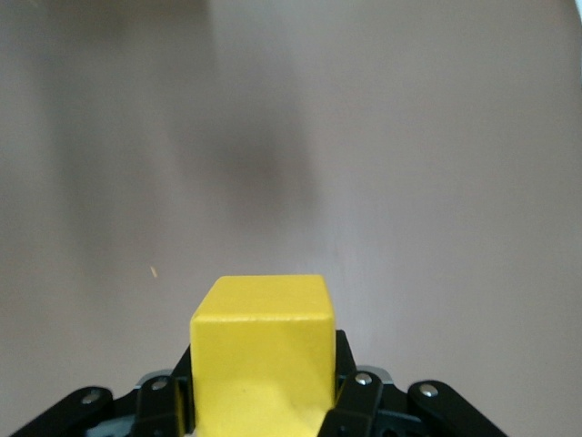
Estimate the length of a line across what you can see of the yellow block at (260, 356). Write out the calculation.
Real size ~ 5.0 cm
Opposite edges: (192, 357), (335, 355)
Apparent size = sqrt((335 - 192)**2 + (357 - 355)**2) = 143 px
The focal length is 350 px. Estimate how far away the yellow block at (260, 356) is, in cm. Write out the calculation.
Distance from the camera = focal length * real size / apparent size = 350 * 5.0 / 143 = 12.2 cm
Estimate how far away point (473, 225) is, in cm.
37.8
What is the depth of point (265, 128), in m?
0.373
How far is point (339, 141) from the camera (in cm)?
37.3
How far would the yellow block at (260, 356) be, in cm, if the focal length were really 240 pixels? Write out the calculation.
Distance from the camera = focal length * real size / apparent size = 240 * 5.0 / 143 = 8.4 cm
